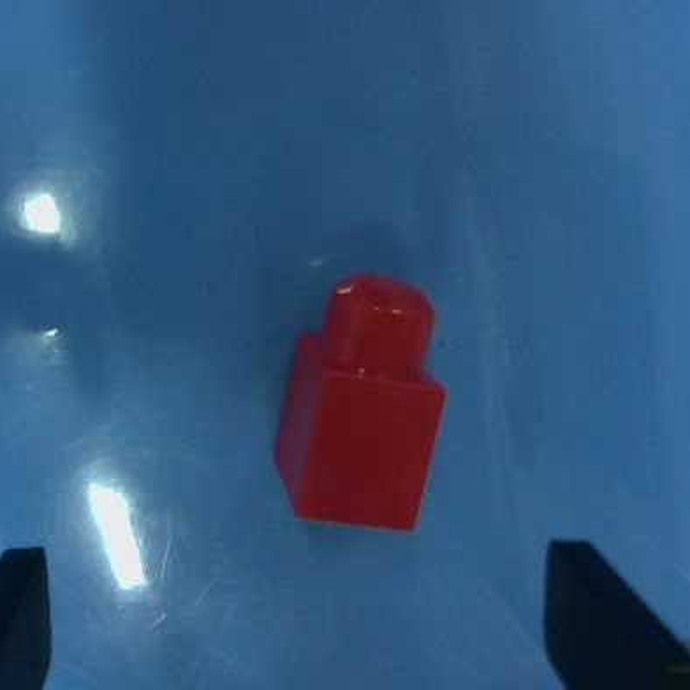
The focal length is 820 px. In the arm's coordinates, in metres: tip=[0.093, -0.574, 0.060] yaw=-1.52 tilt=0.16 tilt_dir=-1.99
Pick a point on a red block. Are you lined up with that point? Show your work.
Red block: at (358, 426)
Going straight down, the gripper lands at: (242, 439)
Error right in the image ≈ 0.023 m
Error up in the image ≈ 0.014 m
Image right, in the arm's axes = (cos(yaw), sin(yaw)) = (cos(-1.52), sin(-1.52)) = (0.051, -0.999)
Image up, in the arm's axes = (-sin(yaw), cos(yaw)) = (0.999, 0.051)
Move = error right × image right + error up × image up = 0.023 × (0.051, -0.999) + 0.014 × (0.999, 0.051) = (0.015, -0.022) m
New position = tip + move = (0.093, -0.574) + (0.015, -0.022) = (0.108, -0.596) m
Length of the move = √(0.015² + (-0.022)²) = 0.027 m
Lined up (within 0.02 m)? 0.027 ≥ 0.02, so no
